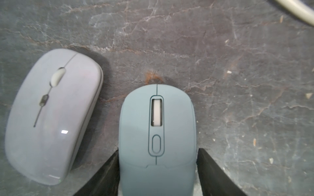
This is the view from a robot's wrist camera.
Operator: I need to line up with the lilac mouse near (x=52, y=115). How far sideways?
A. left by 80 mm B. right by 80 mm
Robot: A
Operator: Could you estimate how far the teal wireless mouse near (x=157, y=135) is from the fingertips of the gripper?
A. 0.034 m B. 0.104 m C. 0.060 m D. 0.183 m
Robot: A
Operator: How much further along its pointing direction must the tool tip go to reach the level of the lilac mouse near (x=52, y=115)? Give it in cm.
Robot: 0.5 cm.
